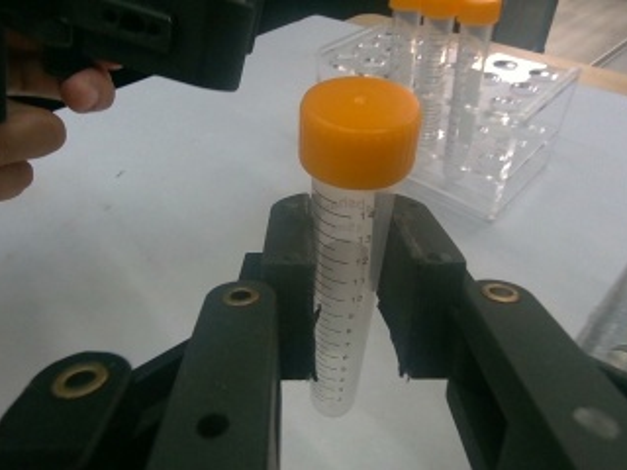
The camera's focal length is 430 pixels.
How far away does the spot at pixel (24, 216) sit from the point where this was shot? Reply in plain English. Somewhere near 30.1cm.
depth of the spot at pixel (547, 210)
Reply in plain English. Roughly 27.6cm from the viewpoint.
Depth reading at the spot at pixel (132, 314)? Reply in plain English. Its depth is about 23.5cm.
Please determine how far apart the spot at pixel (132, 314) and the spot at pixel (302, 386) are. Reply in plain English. Best guess: 10.6cm.
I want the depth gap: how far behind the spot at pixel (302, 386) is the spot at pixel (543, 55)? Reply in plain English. 29.3cm more distance.
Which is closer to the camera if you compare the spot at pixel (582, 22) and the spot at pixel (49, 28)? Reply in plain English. The spot at pixel (49, 28) is in front.
